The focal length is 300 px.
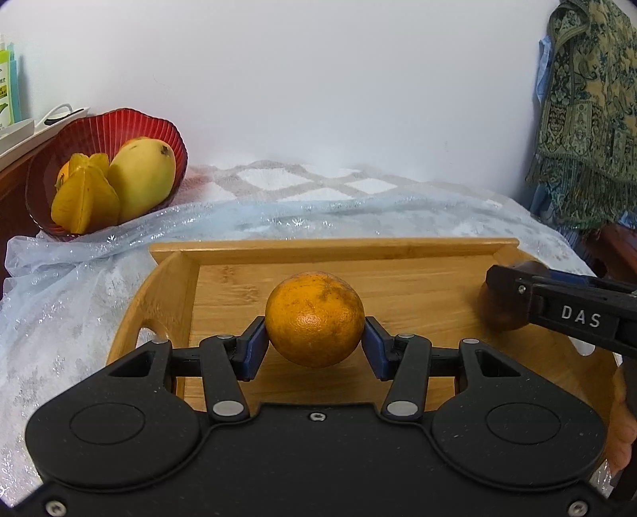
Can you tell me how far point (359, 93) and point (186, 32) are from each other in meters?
0.32

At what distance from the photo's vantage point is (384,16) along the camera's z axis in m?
0.38

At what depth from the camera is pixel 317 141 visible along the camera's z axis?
0.51m

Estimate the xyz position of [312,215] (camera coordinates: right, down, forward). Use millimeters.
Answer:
(-5, -38, 328)

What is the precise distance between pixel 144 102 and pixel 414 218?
1.604 feet

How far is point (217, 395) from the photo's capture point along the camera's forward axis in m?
0.07

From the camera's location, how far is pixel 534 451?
1.43 inches

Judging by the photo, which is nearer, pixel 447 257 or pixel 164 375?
pixel 164 375

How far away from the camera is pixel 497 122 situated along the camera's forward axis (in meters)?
0.51

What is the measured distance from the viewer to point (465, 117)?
50.4cm

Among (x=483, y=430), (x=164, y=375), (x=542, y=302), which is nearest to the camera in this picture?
(x=483, y=430)

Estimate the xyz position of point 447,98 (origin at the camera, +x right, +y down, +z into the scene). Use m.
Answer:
(0.252, -0.294, 0.479)

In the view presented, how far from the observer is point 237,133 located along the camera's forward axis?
484 millimetres

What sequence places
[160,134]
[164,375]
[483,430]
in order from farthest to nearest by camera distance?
[160,134] → [164,375] → [483,430]

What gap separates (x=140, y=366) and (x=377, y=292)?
0.19m

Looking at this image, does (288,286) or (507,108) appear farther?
(507,108)

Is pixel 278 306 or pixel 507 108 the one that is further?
pixel 507 108

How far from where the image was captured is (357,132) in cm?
51.0

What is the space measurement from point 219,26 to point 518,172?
0.71 m

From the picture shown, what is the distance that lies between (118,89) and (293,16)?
1.090 ft

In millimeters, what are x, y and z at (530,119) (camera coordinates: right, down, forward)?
(495, -303, 505)

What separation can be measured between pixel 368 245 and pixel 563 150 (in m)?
0.54

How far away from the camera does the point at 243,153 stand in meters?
0.51
